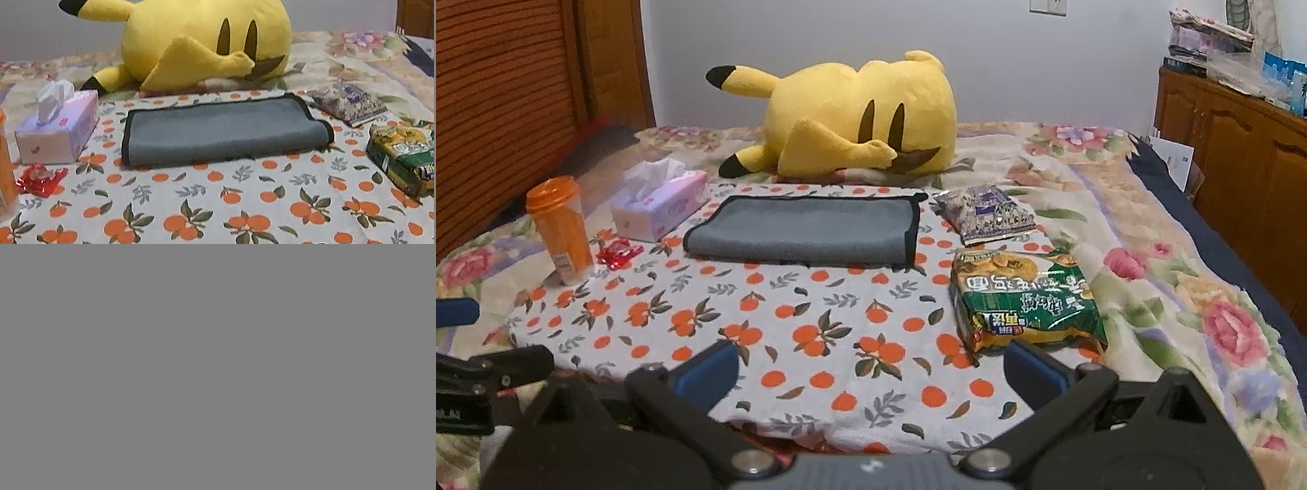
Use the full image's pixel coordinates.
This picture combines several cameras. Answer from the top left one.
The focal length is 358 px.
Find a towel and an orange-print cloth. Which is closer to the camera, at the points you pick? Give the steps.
Towel: pixel (223, 132), depth ≈ 52.1 cm
Orange-print cloth: pixel (192, 230), depth ≈ 36.6 cm
Compare the depths: 36.6 < 52.1
Answer: orange-print cloth
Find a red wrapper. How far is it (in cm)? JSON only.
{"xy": [41, 179], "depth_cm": 44.0}
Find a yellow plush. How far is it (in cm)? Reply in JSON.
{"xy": [192, 39], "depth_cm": 64.6}
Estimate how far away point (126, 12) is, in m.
0.718
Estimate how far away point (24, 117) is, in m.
0.701
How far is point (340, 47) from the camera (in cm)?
100.8
